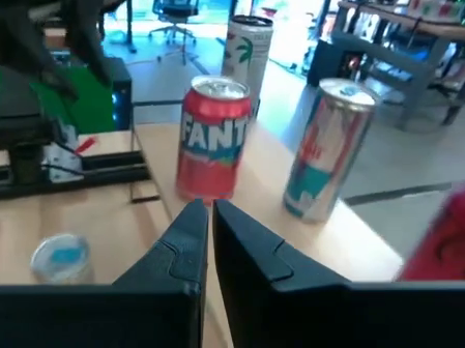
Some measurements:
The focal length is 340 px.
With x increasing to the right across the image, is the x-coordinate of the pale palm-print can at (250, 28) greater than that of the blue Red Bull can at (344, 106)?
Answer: no
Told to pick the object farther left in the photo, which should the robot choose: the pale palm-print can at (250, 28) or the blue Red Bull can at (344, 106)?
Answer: the pale palm-print can
